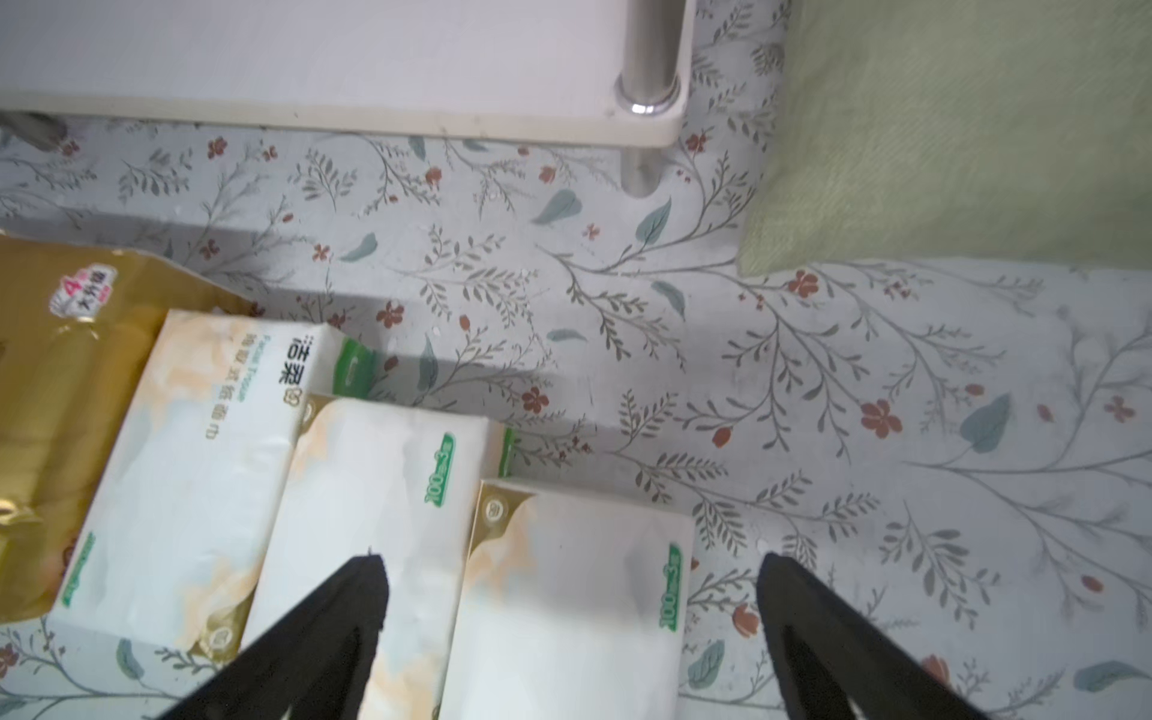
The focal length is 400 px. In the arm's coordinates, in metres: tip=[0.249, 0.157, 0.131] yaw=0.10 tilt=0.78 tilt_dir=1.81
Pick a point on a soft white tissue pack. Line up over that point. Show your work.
Soft white tissue pack: pixel (390, 466)
Going straight down, the gripper lands at: (594, 549)
Gap right in the picture ≈ -0.086 m
Gap up in the picture ≈ 0.028 m
Picture right, in the arm's axes = (cos(yaw), sin(yaw)) = (cos(0.10), sin(0.10)) = (0.995, 0.100)
Picture up, in the arm's axes = (-sin(yaw), cos(yaw)) = (-0.100, 0.995)
Move = gap right × picture right + gap up × picture up = -0.086 × (0.995, 0.100) + 0.028 × (-0.100, 0.995) = (-0.088, 0.019) m
Target = tip + move = (0.249, 0.157) + (-0.088, 0.019) = (0.161, 0.176) m
Length of the move = √((-0.088)² + 0.019²) = 0.090 m
Lined up before the move (within 0.02 m)? 0.090 ≥ 0.02, so no
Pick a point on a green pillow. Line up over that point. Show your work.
Green pillow: pixel (966, 126)
Going straight down, the gripper lands at: (594, 549)
Gap right in the picture ≈ 0.130 m
Gap up in the picture ≈ 0.130 m
Picture right, in the arm's axes = (cos(yaw), sin(yaw)) = (cos(0.10), sin(0.10)) = (0.995, 0.100)
Picture up, in the arm's axes = (-sin(yaw), cos(yaw)) = (-0.100, 0.995)
Move = gap right × picture right + gap up × picture up = 0.130 × (0.995, 0.100) + 0.130 × (-0.100, 0.995) = (0.116, 0.142) m
Target = tip + move = (0.249, 0.157) + (0.116, 0.142) = (0.365, 0.299) m
Length of the move = √(0.116² + 0.142²) = 0.183 m
Lined up before the move (within 0.02 m)? 0.183 ≥ 0.02, so no
